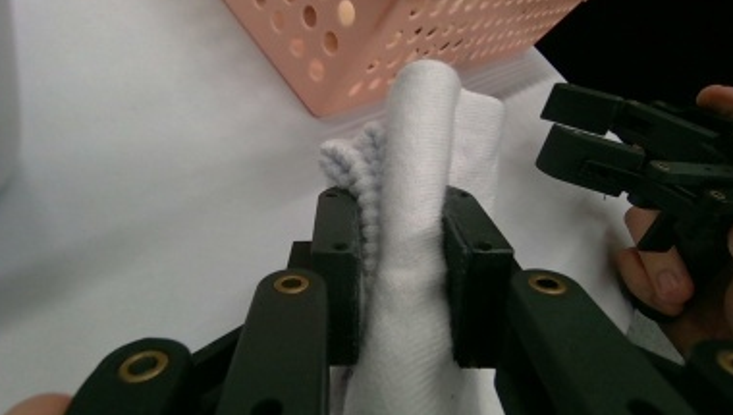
**Question:** Which has more distance from the camera: the cloth at (x=429, y=166) or the pink basket at (x=406, y=29)? Answer in a sentence.
**Answer:** Depth comparison of the pink basket at (x=406, y=29) and the cloth at (x=429, y=166): the farther is the pink basket.

**Question:** Relative to the camera, is the spot at pixel (x=454, y=402) farther off than the spot at pixel (x=257, y=31)? Yes or no?
**Answer:** No

**Question:** Range to the spot at pixel (x=39, y=255), in m? A rough figure will do. Answer in a sentence.
**Answer:** From where the picture was taken, the spot at pixel (x=39, y=255) is about 0.12 m away.

**Question:** How far is it from the cloth at (x=429, y=166) over to the pink basket at (x=406, y=29), in m? A rough figure will do. Answer in a sentence.
**Answer:** A straight line from the cloth at (x=429, y=166) to the pink basket at (x=406, y=29) would be 0.10 m long.

**Question:** Could you estimate how far the spot at pixel (x=529, y=385) is from the camera, in m? A rough figure will do. Answer in a sentence.
**Answer:** The camera sees the spot at pixel (x=529, y=385) at a depth of 0.07 m.

**Question:** What depth does the camera see the spot at pixel (x=213, y=377) at, in m? A rough figure will do. Answer in a sentence.
**Answer:** The estimated depth of the spot at pixel (x=213, y=377) from the camera is 0.06 m.

**Question:** How far is the spot at pixel (x=373, y=410) away from the spot at pixel (x=398, y=134), in m? A rough figure will do. Answer in a sentence.
**Answer:** Going straight from the spot at pixel (x=373, y=410) to the spot at pixel (x=398, y=134) covers 0.06 m.

**Question:** The spot at pixel (x=373, y=410) vs the spot at pixel (x=398, y=134): is the first one farther from the camera? Yes or no?
**Answer:** No

